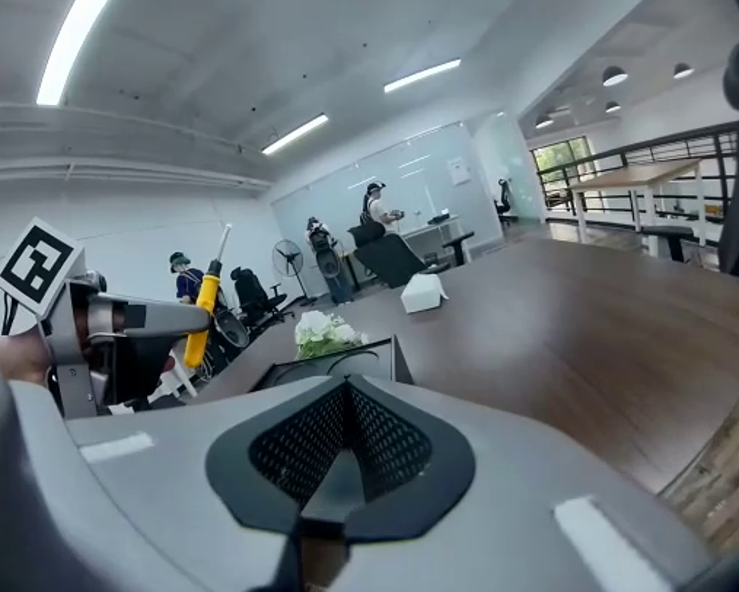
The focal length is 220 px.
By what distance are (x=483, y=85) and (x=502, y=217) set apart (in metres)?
2.726

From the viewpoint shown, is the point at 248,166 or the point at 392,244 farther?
the point at 248,166

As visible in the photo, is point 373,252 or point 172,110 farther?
point 172,110

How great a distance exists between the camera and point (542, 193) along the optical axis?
11.669 ft

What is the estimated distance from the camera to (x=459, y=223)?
3724 millimetres

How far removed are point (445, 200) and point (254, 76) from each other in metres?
3.660

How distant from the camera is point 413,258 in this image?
1623 millimetres

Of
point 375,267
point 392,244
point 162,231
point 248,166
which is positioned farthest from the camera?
point 248,166

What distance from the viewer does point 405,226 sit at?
149.74 inches

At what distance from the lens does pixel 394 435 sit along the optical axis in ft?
0.249

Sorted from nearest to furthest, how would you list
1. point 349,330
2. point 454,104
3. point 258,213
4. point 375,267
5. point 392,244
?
point 349,330 < point 375,267 < point 392,244 < point 454,104 < point 258,213

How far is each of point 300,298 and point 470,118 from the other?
194.18 inches

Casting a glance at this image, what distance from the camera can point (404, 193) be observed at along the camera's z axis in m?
3.737

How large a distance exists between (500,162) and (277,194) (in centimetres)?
482.7

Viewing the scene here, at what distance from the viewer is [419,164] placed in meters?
3.555

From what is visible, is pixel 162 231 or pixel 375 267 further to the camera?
pixel 162 231

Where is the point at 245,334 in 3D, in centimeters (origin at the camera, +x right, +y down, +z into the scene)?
(-131.9, 44.0, 214.9)

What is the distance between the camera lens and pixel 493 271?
24.61 inches

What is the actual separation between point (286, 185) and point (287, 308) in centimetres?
260.1

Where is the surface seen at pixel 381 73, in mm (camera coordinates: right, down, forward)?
(283, -3716, 2643)

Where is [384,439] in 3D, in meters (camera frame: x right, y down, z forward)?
(0.006, 0.057, 0.080)

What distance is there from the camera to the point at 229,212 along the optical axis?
343.6 cm

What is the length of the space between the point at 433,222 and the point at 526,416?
3.264m
